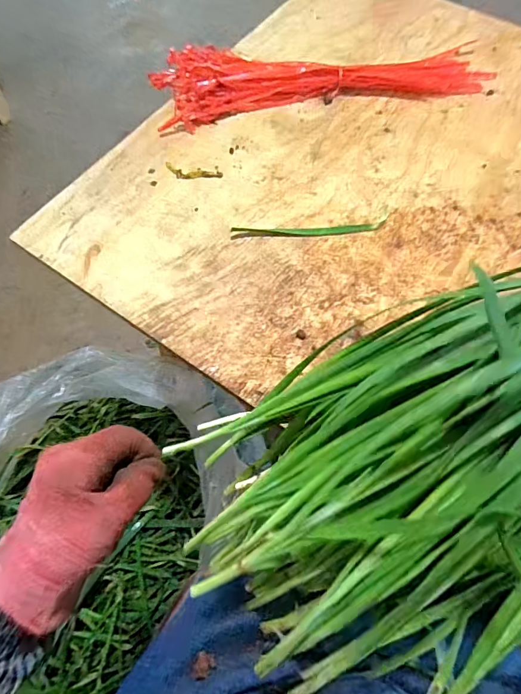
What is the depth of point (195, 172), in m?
0.40
